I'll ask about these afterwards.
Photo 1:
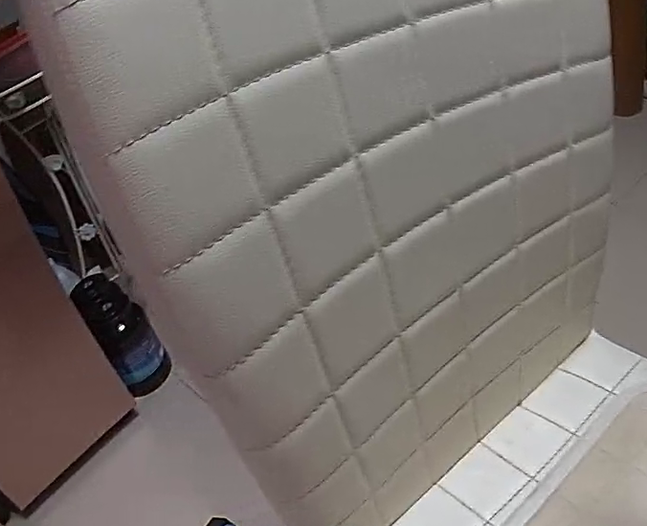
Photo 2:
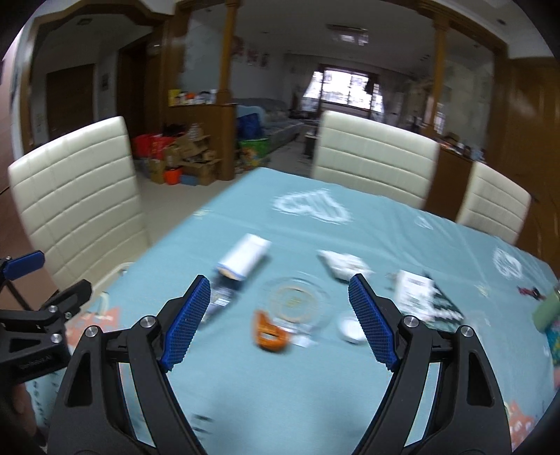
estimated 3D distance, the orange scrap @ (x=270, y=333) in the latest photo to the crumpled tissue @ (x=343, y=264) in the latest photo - 141 mm.
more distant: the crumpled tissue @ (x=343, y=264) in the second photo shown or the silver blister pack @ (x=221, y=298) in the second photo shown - The crumpled tissue.
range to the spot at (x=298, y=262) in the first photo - 314 mm.
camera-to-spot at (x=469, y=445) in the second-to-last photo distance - 508 mm.
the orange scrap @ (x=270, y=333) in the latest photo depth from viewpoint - 207 mm.
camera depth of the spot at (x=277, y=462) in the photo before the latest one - 347 mm.
